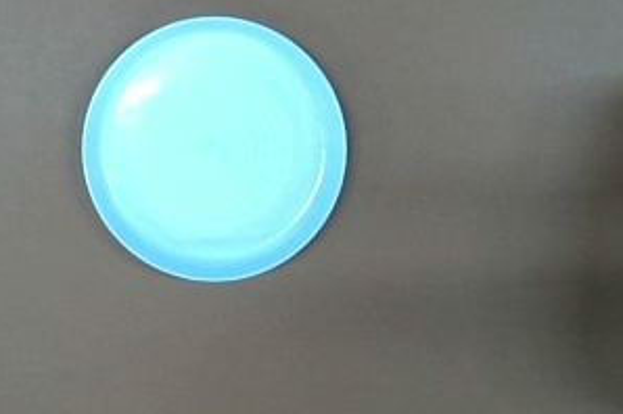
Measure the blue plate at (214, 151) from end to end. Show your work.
Physical span: about 18.7 cm
Endpoints: (82, 149), (348, 149)
Span in the image = 348 - 82 = 266 px
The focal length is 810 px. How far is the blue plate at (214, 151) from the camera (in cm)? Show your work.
Depth = focal length * physical span / span in the image = 810 * 18.7 / 266 = 56.9 cm
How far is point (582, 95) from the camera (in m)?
0.583
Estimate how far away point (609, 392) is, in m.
0.608
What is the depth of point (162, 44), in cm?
56.9
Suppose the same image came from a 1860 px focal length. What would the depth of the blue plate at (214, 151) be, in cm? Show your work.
Depth = focal length * physical span / span in the image = 1860 * 18.7 / 266 = 130.8 cm
